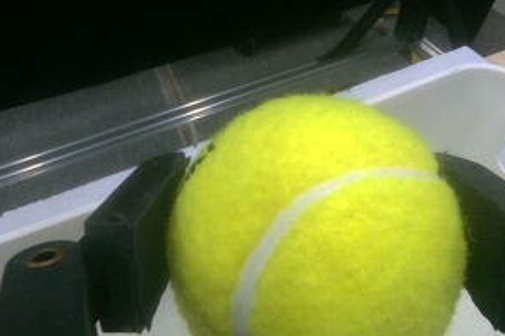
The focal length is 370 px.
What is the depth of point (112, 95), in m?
1.258
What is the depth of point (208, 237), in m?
0.069
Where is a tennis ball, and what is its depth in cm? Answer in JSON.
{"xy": [316, 239], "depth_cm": 6.3}
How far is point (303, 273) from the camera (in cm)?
6.3
